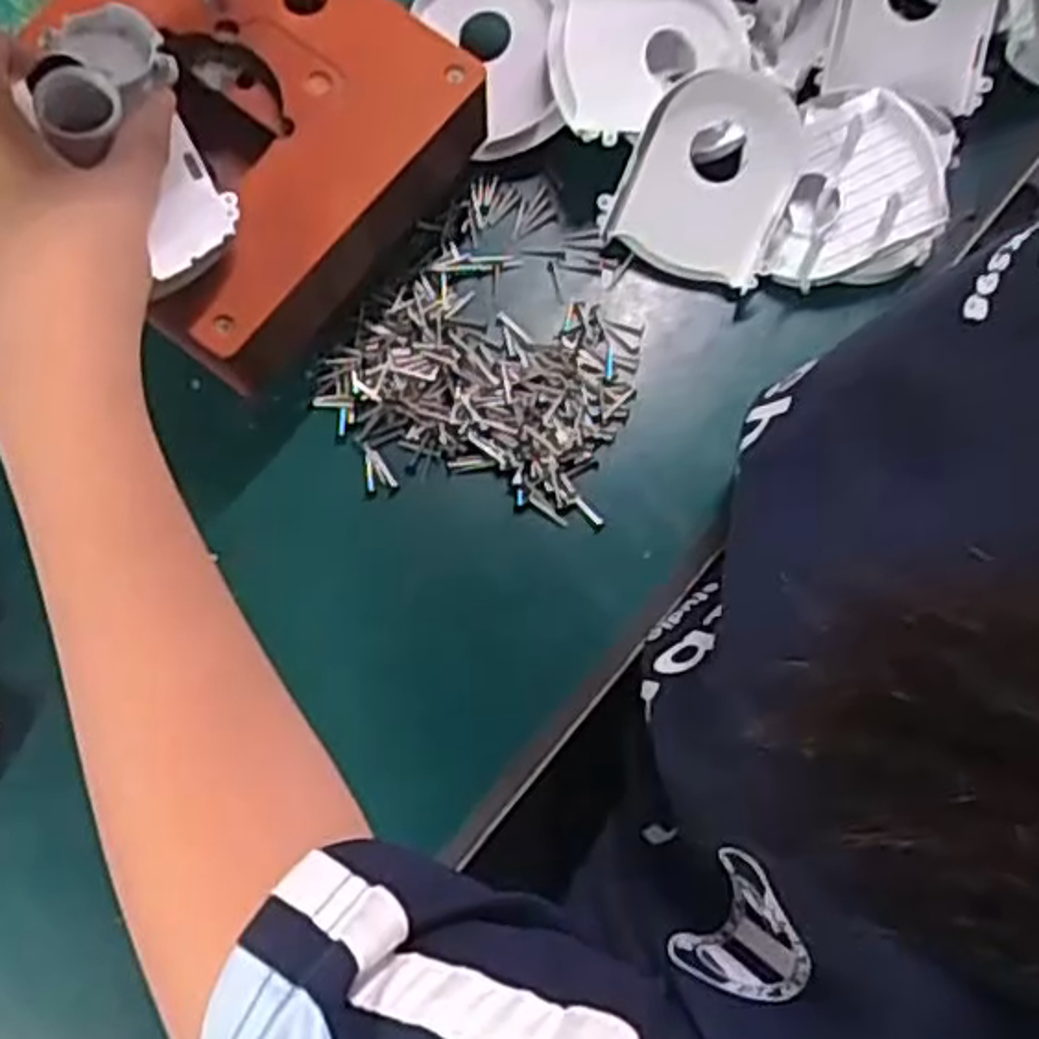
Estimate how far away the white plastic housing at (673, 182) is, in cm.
45.4
